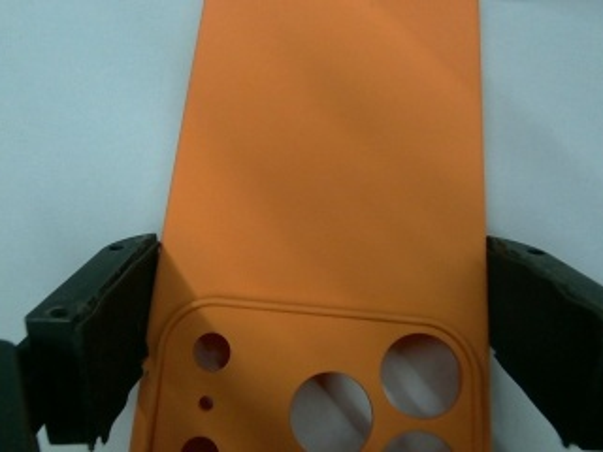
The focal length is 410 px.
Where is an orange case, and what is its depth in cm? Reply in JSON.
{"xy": [323, 268], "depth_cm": 8.1}
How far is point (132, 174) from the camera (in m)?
0.111
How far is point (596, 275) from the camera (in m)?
0.103
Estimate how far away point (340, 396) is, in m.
0.086
